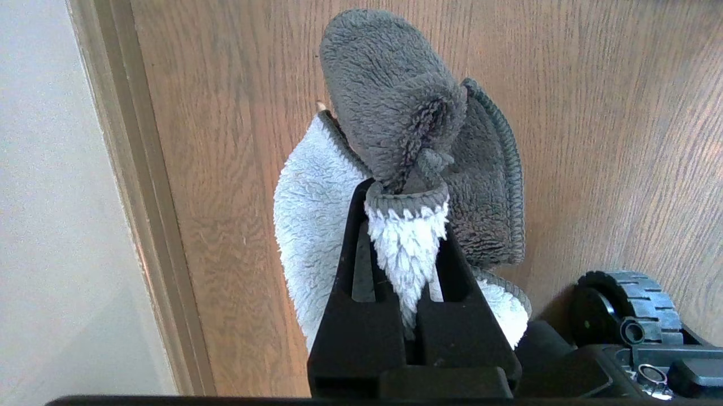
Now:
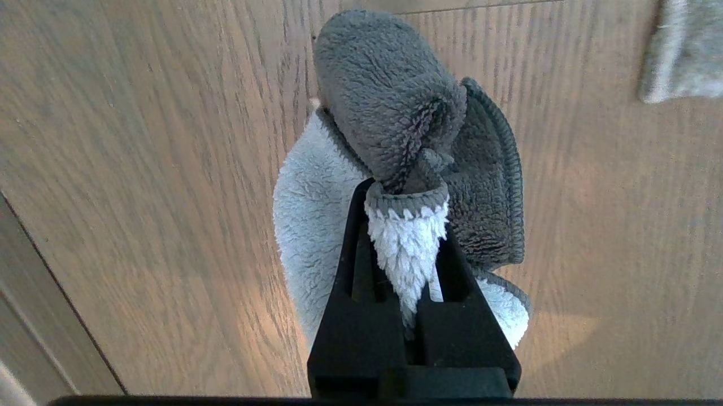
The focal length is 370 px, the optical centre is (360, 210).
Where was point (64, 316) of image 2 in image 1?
[157, 132]
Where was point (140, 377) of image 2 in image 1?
[193, 196]
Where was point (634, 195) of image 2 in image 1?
[505, 59]
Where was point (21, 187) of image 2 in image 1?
[156, 33]
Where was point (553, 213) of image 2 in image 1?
[463, 69]
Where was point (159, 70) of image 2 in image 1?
out of view
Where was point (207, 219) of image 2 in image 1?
[263, 63]
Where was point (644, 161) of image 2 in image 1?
[508, 37]
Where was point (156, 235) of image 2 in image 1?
[230, 73]
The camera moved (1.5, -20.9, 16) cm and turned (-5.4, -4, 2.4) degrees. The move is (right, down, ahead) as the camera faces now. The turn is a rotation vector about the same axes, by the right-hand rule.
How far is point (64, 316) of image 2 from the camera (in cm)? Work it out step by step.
Same point in image 1: (157, 132)
Lens distortion: small
With the camera's turn undone = (157, 132) rotated by (5.4, 4, -2.4) degrees = (181, 106)
Disparity in y = 106 - 316 = -210 px
Pixels from centre = 106 - 210 = -104 px
Depth = (focal length · move down - pixels from centre · move ahead) / disparity = (370 · (-20.9) - (-104) · 16) / (-210) = (-7733 - (-1664)) / (-210) = -6069 / (-210) = 28.9 cm
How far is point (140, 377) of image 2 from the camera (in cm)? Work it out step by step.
Same point in image 1: (193, 196)
Lens distortion: small
With the camera's turn undone = (193, 196) rotated by (5.4, 4, -2.4) degrees = (221, 168)
Disparity in y = 168 - 377 = -209 px
Pixels from centre = 168 - 210 = -42 px
Depth = (focal length · move down - pixels from centre · move ahead) / disparity = (370 · (-20.9) - (-42) · 16) / (-209) = (-7733 - (-672)) / (-209) = -7061 / (-209) = 33.8 cm
